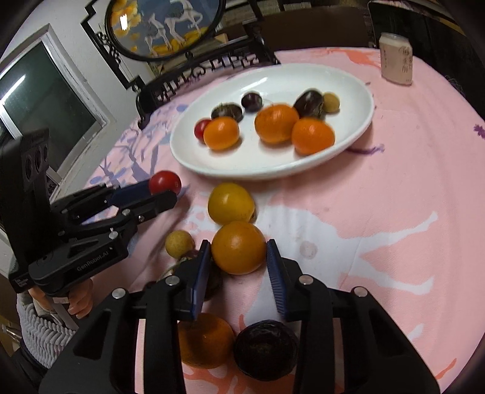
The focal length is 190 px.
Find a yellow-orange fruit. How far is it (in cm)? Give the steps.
Location: (230, 202)
Opposite edges: (207, 206), (254, 200)
Apparent size = √((254 − 207)² + (206 − 200)²) = 47 px
Actual size ≈ 3.7 cm
Depth = focal length × actual size / apparent size = 190 × 3.7 / 47 = 15.0 cm
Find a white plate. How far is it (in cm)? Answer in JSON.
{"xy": [358, 133], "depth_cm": 11.7}
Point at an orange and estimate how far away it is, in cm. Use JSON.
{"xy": [238, 247], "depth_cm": 10.8}
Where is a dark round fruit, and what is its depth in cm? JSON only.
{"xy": [267, 348], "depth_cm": 7.8}
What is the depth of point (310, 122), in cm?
13.7
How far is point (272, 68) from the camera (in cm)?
26.2
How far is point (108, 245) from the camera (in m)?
0.091
